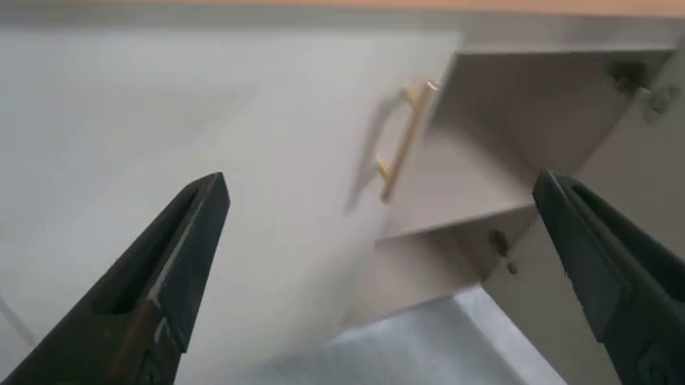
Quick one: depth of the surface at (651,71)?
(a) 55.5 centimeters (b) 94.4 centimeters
a
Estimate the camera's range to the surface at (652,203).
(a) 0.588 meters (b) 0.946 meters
a
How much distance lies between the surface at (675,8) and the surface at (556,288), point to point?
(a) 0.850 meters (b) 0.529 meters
b
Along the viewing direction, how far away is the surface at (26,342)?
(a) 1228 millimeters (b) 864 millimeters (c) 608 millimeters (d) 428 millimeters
d
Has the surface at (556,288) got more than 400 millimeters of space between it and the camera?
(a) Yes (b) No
a
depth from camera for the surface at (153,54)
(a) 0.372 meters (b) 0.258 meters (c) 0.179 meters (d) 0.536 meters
b
